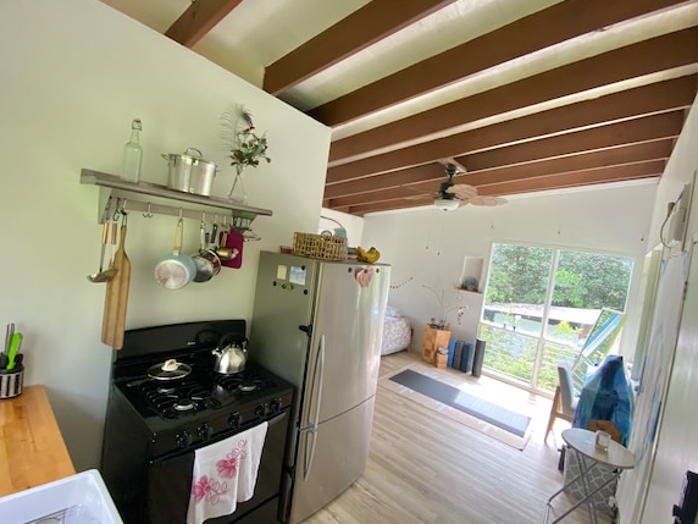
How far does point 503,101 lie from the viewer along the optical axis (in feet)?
7.03

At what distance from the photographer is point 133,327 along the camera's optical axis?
1.76 m

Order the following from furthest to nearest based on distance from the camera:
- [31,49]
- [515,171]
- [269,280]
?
[515,171] → [269,280] → [31,49]

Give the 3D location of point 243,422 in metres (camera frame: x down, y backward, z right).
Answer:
(0.78, -1.63, -0.52)

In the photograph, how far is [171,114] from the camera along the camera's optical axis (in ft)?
5.79

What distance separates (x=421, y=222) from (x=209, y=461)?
5333 mm

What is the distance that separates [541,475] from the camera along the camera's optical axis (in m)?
2.82

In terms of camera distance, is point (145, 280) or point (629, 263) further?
point (629, 263)

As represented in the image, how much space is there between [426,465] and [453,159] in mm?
2940

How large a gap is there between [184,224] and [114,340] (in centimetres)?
68

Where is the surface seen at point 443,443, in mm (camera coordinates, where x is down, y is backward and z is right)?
(1734, -3129, 908)

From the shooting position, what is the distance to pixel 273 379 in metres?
1.97

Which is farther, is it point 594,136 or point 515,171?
point 515,171

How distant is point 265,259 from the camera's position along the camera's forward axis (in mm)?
2214

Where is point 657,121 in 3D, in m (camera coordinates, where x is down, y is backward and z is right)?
(-1.09, -2.44, 2.38)

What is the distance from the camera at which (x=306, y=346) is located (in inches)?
74.4

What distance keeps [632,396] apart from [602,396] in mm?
209

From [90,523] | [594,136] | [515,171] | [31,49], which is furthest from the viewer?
[515,171]

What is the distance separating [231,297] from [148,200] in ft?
2.53

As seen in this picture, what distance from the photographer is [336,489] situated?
88.1 inches

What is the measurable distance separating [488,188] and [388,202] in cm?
183

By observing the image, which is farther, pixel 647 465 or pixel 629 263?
pixel 629 263

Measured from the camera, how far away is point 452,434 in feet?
10.9
